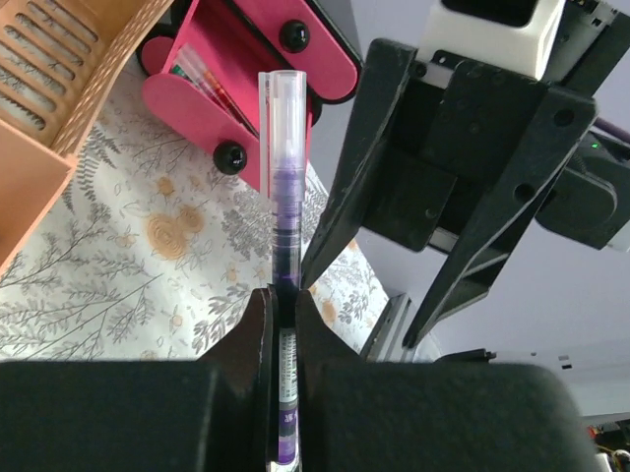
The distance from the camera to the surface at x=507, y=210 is 0.18 m.
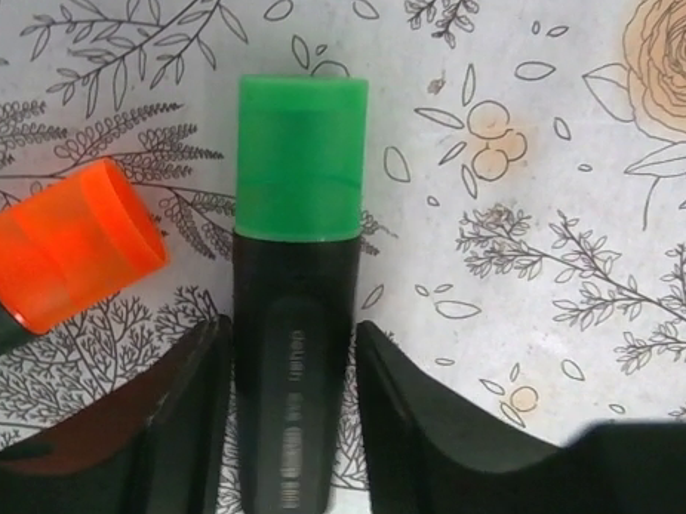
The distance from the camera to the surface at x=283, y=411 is 0.14 m.
